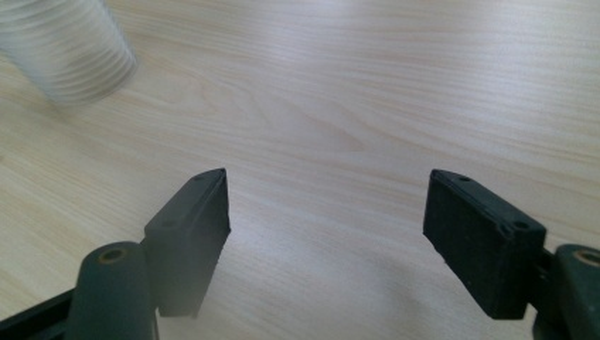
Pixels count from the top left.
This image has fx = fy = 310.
Need the farther of pixel <269, 228> and pixel <197, 40> from the camera.
=> pixel <197, 40>
Need the farther of pixel <501, 72> and pixel <480, 211> from the camera.
=> pixel <501, 72>
Need the farther of pixel <484, 225> and pixel <130, 189> from the camera.
=> pixel <130, 189>
the depth at pixel <515, 105>?
=> 172 mm
Judging from the image, how far is pixel <484, 225> from pixel <130, 189>?
=> 165 mm
